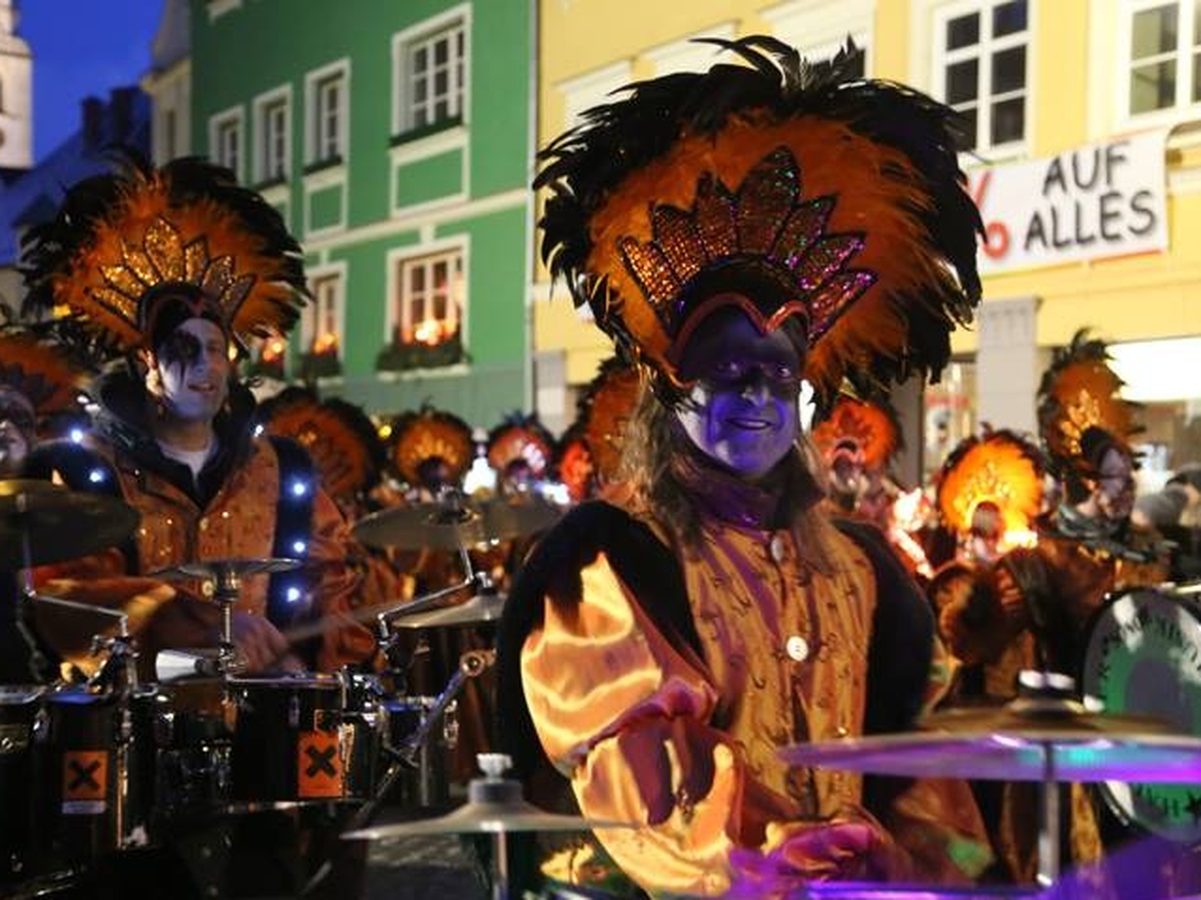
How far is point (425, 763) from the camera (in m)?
6.266
